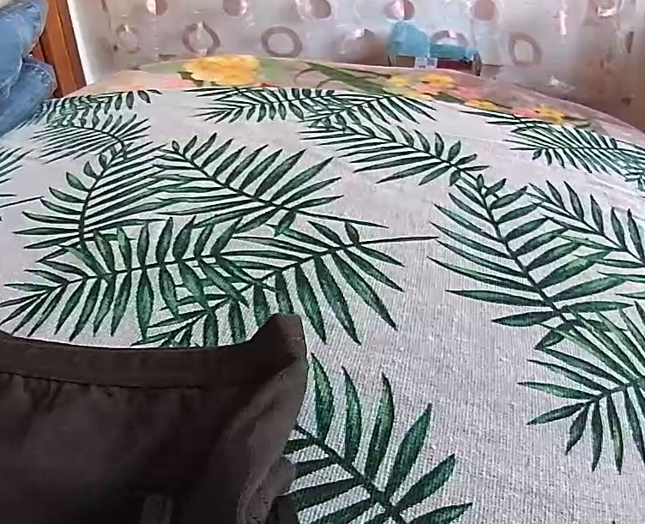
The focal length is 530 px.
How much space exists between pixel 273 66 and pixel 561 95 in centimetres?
111.2

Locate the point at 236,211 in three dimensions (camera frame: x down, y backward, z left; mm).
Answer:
(-23, -239, 37)

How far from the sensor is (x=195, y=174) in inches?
10.59

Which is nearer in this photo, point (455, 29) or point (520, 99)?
point (520, 99)

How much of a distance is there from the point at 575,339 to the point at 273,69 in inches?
51.90

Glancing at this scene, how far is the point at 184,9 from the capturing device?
6.396 feet

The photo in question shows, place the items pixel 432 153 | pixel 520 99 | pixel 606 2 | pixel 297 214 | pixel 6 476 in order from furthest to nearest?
pixel 606 2, pixel 520 99, pixel 432 153, pixel 297 214, pixel 6 476

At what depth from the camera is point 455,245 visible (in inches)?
8.63

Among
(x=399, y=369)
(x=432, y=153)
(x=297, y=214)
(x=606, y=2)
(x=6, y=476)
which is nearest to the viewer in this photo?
(x=6, y=476)

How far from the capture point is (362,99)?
0.360m

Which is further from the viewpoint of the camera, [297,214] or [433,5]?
[433,5]

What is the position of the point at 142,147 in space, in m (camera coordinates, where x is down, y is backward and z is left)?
(-0.071, -0.306, 0.101)

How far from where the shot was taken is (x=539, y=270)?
8.23 inches

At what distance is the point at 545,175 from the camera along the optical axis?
0.921 ft

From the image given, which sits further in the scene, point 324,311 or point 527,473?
point 324,311

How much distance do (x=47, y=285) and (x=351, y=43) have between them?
1.941 m

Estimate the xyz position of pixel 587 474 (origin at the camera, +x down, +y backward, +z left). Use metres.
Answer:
(0.054, -0.133, -0.077)

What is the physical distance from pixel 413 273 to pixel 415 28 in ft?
6.221

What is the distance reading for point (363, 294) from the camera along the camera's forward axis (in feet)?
0.629

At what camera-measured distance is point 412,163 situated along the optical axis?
28.1cm

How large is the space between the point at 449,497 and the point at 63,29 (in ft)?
7.698

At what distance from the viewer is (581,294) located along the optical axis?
0.198m

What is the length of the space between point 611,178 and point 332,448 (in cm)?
24.7
